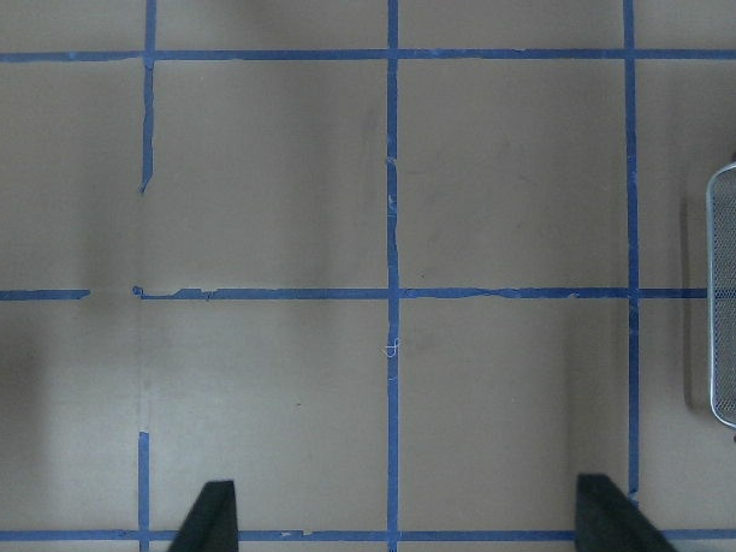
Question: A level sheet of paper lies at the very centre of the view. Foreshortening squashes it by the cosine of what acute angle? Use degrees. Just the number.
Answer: 2

